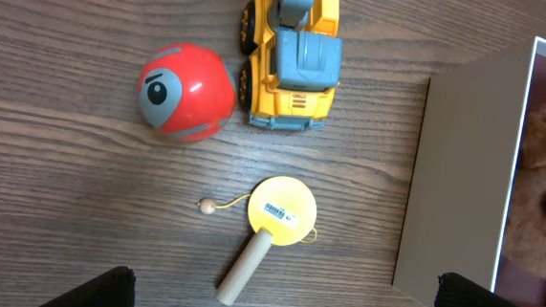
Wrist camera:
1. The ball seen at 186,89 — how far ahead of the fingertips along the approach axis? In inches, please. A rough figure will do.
The ball seen at 186,89: 4 inches.
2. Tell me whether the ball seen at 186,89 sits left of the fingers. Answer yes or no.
yes
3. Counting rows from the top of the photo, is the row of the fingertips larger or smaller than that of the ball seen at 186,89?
The row number is larger for the fingertips.
